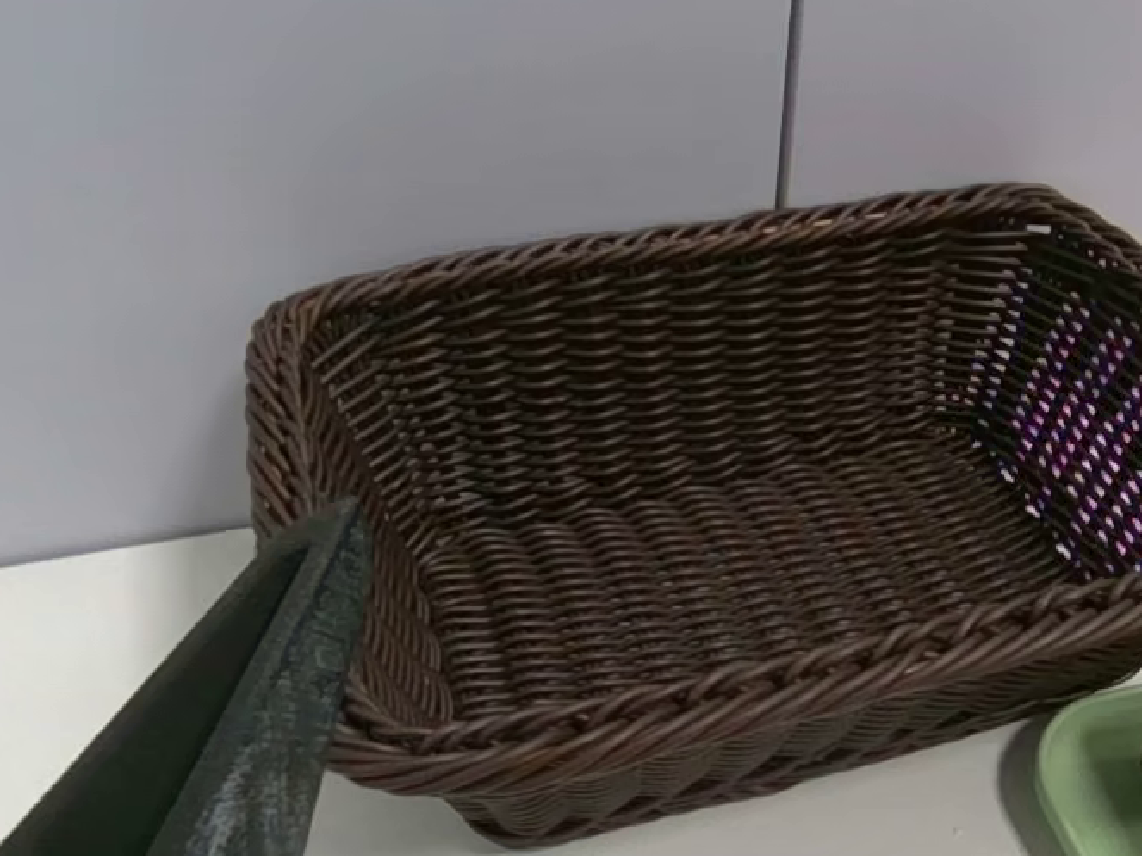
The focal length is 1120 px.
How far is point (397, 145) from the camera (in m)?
0.34
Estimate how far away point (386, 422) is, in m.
0.38
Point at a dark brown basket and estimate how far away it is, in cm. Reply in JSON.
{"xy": [800, 467], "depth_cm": 43.9}
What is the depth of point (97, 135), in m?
0.32
